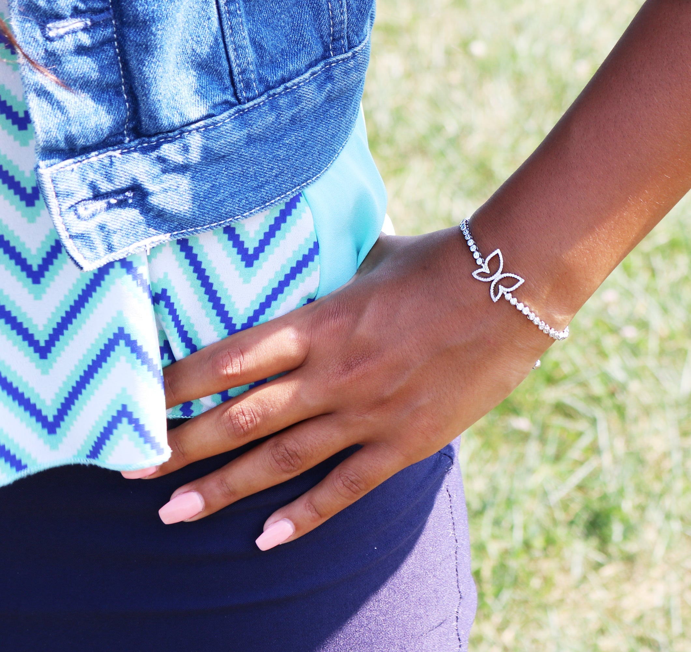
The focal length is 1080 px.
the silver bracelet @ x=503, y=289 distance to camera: 41.7 centimetres.
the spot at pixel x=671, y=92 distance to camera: 39.2 centimetres.
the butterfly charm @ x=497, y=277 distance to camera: 41.7 centimetres.
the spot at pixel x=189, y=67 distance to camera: 38.6 centimetres.
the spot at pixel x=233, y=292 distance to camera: 41.2 centimetres.
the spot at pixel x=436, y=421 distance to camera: 43.2 centimetres.
